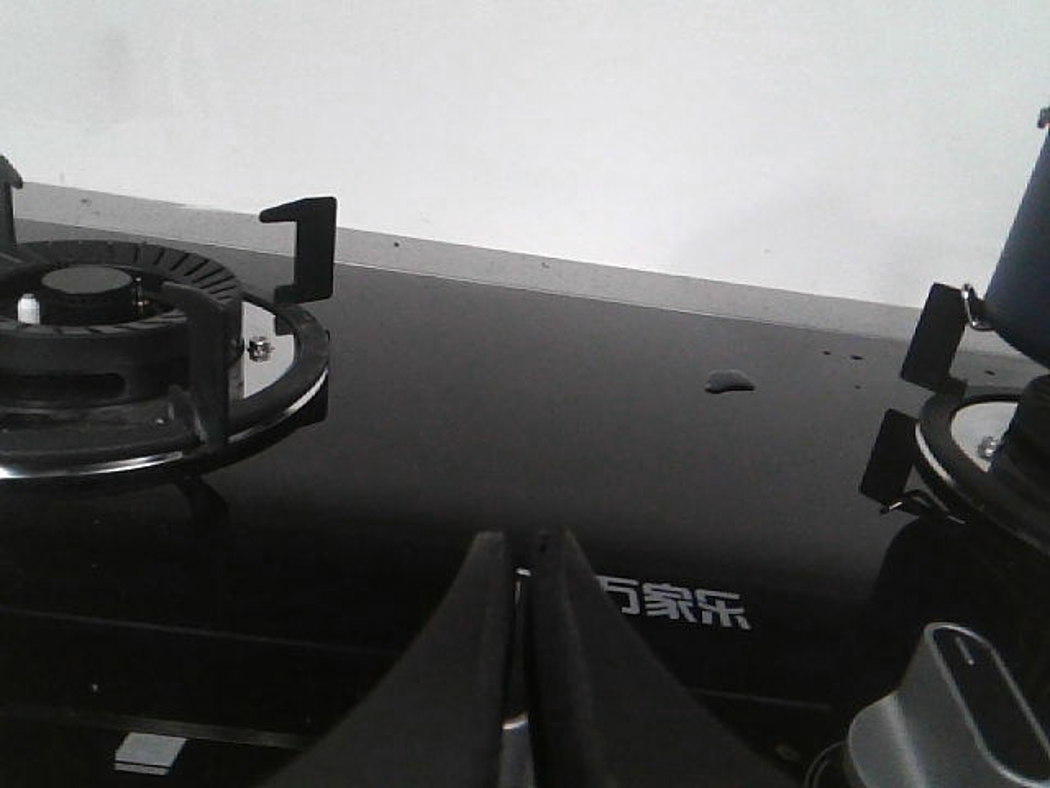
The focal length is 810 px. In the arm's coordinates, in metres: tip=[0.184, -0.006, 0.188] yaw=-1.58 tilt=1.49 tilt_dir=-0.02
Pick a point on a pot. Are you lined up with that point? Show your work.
Pot: at (1024, 245)
Going straight down, the gripper lands: below the image
Gap right in the image ≈ 0.195 m
Gap up in the image ≈ 0.209 m
Image right, in the arm's axes = (cos(yaw), sin(yaw)) = (cos(-1.58), sin(-1.58)) = (-0.009, -1.000)
Image up, in the arm's axes = (-sin(yaw), cos(yaw)) = (1.000, -0.009)
Move = gap right × image right + gap up × image up = 0.195 × (-0.009, -1.000) + 0.209 × (1.000, -0.009) = (0.207, -0.197) m
Target = tip + move = (0.184, -0.006) + (0.207, -0.197) = (0.391, -0.203) m
Distance to move = √(0.207² + (-0.197)²) = 0.286 m
Lined up (within 0.02 m)? 0.286 ≥ 0.02, so no
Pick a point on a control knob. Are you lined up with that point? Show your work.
Control knob: at (949, 723)
Going straight down, the gripper lands: below the image
Gap right in the image ≈ 0.092 m
Gap up in the image ≈ 0.024 m
Image right, in the arm's axes = (cos(yaw), sin(yaw)) = (cos(-1.58), sin(-1.58)) = (-0.009, -1.000)
Image up, in the arm's axes = (-sin(yaw), cos(yaw)) = (1.000, -0.009)
Move = gap right × image right + gap up × image up = 0.092 × (-0.009, -1.000) + 0.024 × (1.000, -0.009) = (0.023, -0.092) m
Target = tip + move = (0.184, -0.006) + (0.023, -0.092) = (0.207, -0.098) m
Distance to move = √(0.023² + (-0.092)²) = 0.095 m
Lined up (within 0.02 m)? 0.095 ≥ 0.02, so no
